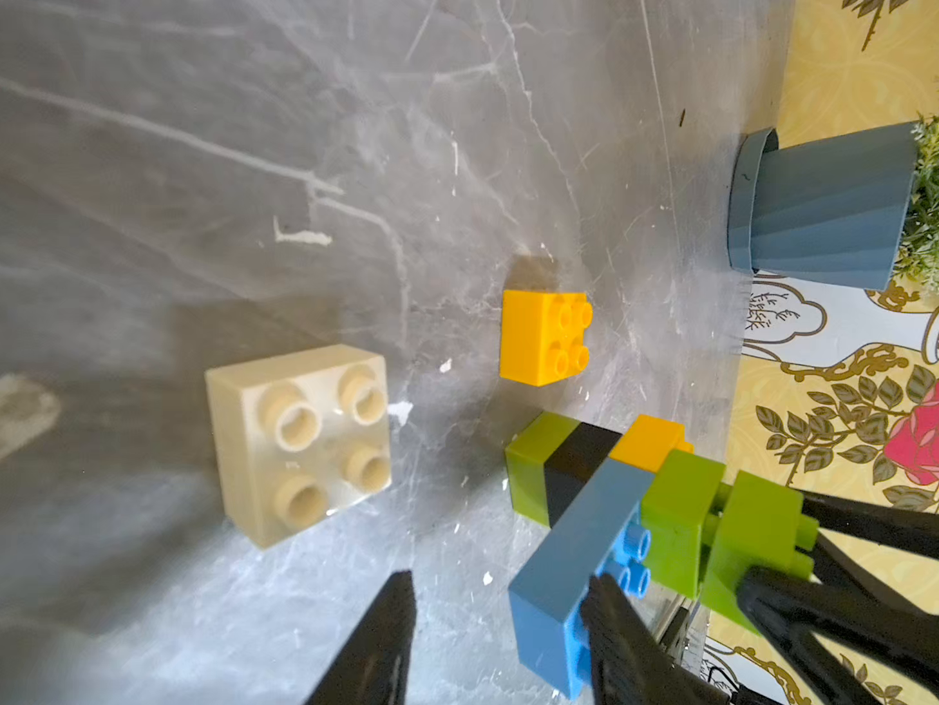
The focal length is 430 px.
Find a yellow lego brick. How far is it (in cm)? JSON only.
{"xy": [545, 320], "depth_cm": 15.2}
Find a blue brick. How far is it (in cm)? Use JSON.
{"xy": [596, 540], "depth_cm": 13.4}
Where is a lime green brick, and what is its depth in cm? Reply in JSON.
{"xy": [540, 438], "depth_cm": 18.3}
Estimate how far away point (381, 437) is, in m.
0.10
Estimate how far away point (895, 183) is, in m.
0.34
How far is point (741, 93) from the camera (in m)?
0.39
